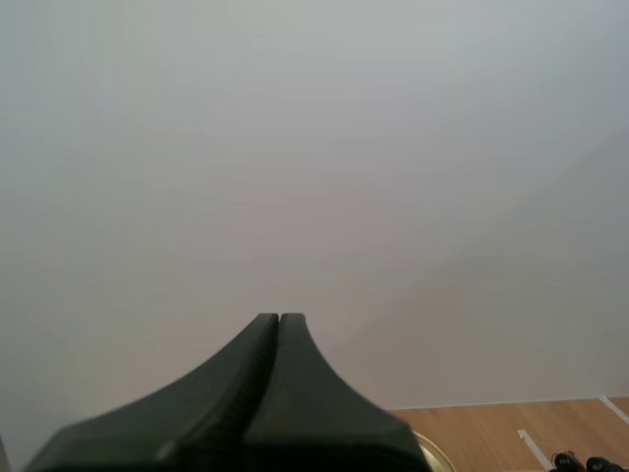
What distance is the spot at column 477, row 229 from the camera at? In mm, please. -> ~534 mm
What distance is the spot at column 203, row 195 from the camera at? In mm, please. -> ~508 mm
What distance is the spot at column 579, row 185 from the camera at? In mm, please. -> ~524 mm
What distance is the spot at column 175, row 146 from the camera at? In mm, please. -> ~490 mm
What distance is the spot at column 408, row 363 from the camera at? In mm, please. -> ~583 mm
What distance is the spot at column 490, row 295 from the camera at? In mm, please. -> ~561 mm
